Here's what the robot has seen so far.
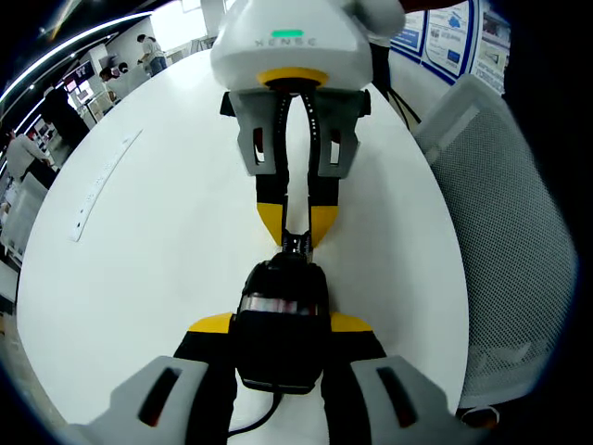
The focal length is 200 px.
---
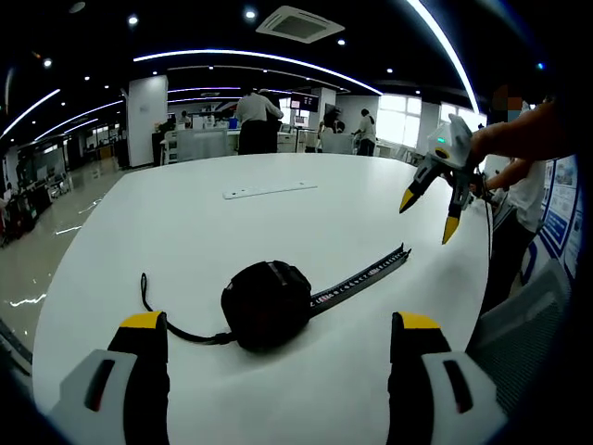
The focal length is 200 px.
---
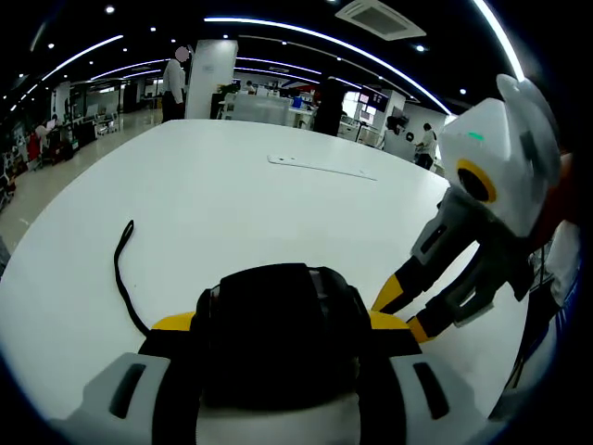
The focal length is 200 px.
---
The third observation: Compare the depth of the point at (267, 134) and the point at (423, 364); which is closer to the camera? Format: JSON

{"result": "point at (423, 364)"}

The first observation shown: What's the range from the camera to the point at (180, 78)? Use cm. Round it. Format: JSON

{"result_cm": 55}

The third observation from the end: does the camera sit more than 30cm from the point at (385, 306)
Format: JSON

{"result": false}

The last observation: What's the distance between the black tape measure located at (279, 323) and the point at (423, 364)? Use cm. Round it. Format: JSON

{"result_cm": 6}

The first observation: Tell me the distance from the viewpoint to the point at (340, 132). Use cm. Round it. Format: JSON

{"result_cm": 12}

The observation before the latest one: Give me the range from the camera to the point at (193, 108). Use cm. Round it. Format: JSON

{"result_cm": 546}

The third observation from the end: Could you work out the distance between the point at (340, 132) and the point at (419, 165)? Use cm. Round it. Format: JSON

{"result_cm": 20}

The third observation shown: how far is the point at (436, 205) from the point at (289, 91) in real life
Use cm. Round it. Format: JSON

{"result_cm": 617}

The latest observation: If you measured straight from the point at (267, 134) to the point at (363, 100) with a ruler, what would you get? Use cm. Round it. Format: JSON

{"result_cm": 339}

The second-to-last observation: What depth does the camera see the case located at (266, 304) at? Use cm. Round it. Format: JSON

{"result_cm": 15}

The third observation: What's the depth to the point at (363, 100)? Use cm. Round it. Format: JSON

{"result_cm": 293}

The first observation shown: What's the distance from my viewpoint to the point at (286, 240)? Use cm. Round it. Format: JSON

{"result_cm": 17}

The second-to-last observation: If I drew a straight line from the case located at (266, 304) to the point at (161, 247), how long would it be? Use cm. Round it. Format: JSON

{"result_cm": 26}

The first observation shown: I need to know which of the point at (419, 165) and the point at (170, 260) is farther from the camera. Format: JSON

{"result": "point at (419, 165)"}

